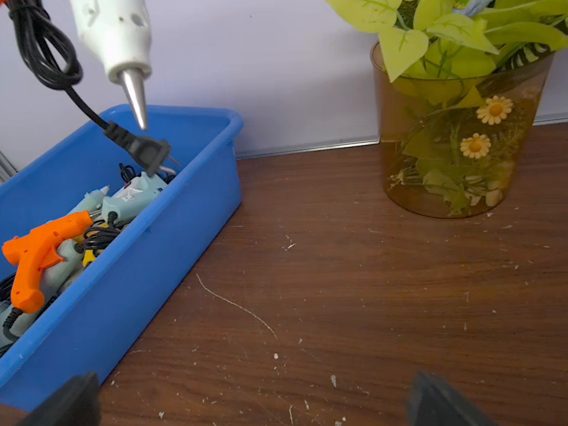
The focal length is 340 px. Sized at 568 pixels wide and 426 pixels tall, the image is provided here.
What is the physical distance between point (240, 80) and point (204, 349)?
1.218 feet

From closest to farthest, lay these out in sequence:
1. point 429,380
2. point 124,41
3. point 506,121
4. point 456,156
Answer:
point 429,380, point 124,41, point 506,121, point 456,156

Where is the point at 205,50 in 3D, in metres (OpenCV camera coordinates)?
(-0.121, -0.232, 0.498)

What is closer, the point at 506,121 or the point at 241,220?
the point at 506,121

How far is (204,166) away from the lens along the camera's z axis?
392mm

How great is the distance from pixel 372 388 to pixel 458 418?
25.0 cm

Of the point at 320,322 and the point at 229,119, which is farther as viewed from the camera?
the point at 229,119

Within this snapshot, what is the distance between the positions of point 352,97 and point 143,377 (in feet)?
1.46

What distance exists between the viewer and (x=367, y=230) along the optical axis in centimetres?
43.6

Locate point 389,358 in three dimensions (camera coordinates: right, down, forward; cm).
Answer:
(9.3, 12.3, 32.4)

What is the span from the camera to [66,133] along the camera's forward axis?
2.085ft

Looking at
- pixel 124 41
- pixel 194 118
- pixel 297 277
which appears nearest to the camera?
pixel 124 41

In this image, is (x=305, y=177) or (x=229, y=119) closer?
(x=229, y=119)

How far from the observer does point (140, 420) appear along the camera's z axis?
0.32m

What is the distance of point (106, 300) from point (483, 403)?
0.34 meters

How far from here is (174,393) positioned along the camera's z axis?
33.3cm

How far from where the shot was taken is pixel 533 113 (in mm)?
352

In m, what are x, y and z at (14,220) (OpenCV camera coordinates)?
(-0.402, 0.010, 0.454)

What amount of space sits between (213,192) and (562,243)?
1.228 feet

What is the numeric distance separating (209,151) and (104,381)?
0.27 meters

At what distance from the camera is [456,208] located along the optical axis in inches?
16.17

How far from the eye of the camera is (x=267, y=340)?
35.6cm

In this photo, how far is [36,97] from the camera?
591 mm
